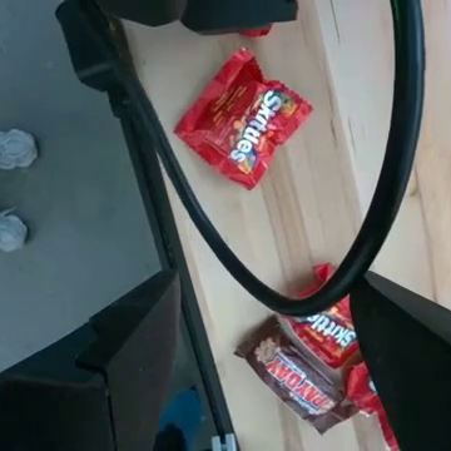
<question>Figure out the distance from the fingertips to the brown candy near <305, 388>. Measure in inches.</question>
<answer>Approx. 8.9 inches.</answer>
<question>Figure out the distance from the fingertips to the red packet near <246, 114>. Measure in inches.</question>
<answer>Approx. 7.9 inches.</answer>
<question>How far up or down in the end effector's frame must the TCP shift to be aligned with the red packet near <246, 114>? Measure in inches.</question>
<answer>Up by 1.0 inches.</answer>
